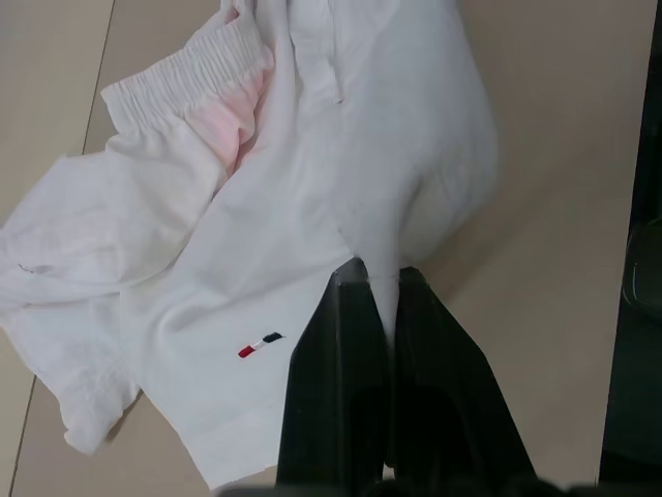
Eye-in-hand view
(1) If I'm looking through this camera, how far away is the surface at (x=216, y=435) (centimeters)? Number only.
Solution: 20.8
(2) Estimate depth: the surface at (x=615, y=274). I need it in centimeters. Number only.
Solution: 17.3
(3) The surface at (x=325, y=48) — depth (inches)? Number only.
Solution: 8.1
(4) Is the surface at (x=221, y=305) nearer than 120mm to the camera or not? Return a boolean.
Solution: false
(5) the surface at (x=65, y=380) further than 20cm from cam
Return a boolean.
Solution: true
